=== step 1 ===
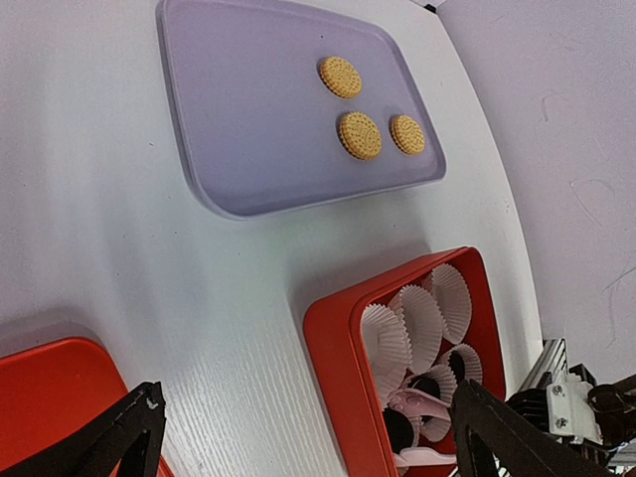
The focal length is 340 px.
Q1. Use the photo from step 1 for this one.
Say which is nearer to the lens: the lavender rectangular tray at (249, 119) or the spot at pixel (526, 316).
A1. lavender rectangular tray at (249, 119)

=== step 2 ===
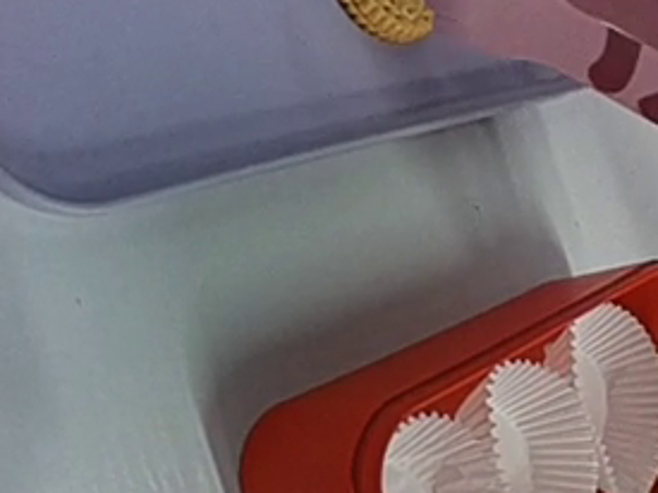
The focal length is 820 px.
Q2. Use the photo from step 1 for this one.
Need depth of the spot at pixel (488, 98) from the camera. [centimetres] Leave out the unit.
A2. 55.9

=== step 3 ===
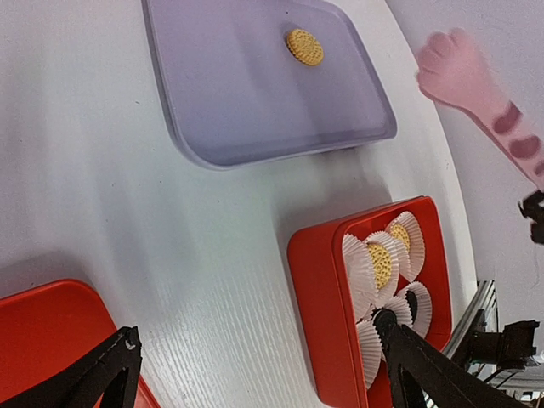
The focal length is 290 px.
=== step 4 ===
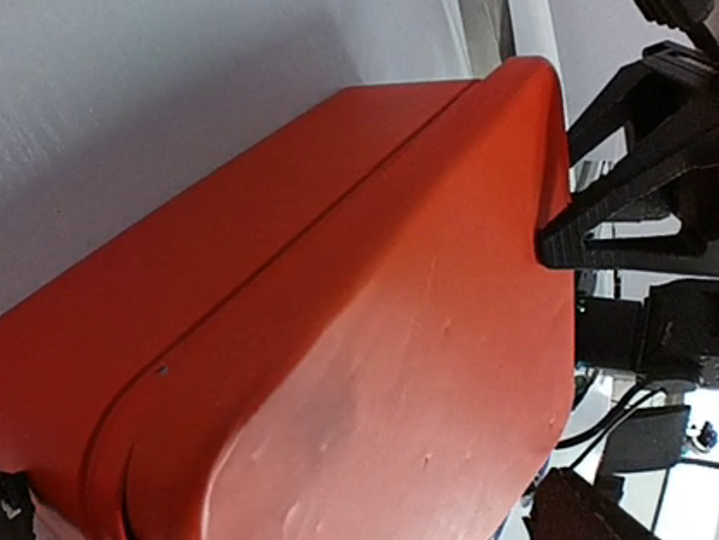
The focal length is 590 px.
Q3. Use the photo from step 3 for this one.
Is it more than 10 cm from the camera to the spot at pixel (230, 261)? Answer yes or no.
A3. yes

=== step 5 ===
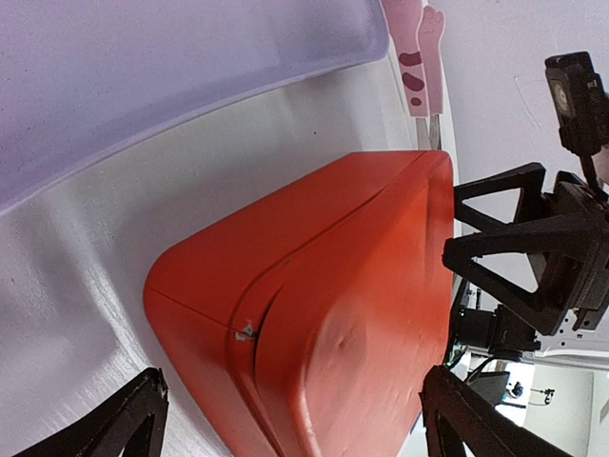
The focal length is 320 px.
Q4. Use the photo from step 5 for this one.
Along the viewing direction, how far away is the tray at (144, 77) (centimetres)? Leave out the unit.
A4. 10.2

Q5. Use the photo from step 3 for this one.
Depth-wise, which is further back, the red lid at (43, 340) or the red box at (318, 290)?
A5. red box

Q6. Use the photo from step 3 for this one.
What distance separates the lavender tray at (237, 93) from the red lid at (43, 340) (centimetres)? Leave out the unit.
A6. 23.9

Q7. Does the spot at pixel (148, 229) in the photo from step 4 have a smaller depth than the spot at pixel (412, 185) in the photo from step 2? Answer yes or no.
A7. yes

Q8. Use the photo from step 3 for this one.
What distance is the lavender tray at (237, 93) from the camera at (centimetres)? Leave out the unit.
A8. 24.0

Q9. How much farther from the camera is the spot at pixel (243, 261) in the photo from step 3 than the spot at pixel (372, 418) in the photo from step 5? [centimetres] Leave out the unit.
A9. 9.3

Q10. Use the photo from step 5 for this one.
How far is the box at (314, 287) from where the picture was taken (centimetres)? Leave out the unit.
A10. 8.7

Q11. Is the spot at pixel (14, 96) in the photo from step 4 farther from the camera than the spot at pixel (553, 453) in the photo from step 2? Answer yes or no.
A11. no

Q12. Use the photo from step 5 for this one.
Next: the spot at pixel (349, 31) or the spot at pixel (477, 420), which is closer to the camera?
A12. spot at pixel (477, 420)

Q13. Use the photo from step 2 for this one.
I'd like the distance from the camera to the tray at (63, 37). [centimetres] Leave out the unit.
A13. 21.9

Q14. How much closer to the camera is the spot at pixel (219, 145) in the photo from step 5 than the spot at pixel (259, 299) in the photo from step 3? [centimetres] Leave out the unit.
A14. 8.3

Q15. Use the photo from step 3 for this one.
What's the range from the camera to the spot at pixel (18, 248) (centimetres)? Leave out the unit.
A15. 13.1

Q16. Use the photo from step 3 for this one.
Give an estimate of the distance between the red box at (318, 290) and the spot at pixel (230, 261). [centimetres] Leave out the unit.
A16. 7.1

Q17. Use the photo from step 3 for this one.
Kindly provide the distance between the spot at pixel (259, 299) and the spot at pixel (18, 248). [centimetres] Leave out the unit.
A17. 17.8

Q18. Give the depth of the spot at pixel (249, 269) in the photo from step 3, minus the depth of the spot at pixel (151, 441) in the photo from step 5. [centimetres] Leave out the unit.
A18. 14.1

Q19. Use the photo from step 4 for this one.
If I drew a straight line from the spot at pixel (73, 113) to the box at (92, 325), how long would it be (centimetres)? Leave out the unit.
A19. 5.2

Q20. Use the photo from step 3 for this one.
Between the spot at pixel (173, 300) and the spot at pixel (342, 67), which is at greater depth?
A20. spot at pixel (342, 67)

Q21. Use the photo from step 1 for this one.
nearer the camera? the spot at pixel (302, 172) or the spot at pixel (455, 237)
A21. spot at pixel (302, 172)

